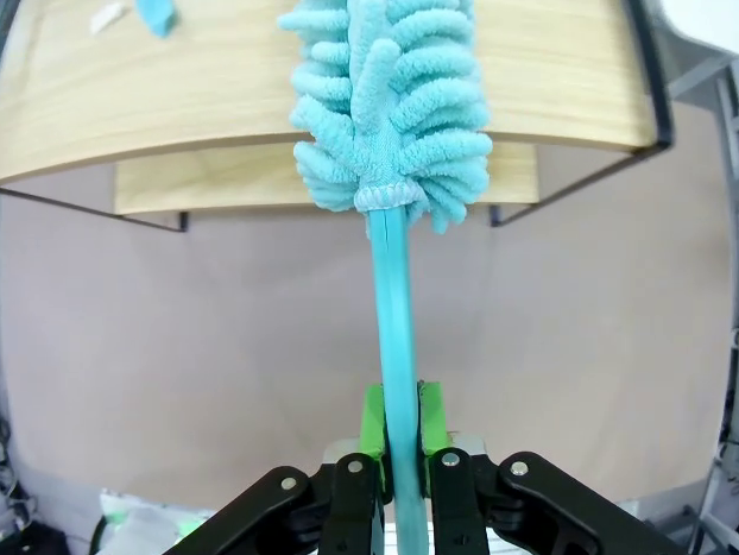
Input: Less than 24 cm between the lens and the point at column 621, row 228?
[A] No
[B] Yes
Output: A
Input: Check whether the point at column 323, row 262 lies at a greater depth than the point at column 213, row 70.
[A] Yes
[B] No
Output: A
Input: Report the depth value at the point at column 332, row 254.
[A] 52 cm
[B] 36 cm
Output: A
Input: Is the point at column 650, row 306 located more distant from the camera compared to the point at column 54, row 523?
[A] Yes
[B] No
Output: B
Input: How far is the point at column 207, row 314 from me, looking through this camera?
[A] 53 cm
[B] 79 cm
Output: A
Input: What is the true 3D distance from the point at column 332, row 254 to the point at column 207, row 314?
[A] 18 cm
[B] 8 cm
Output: A
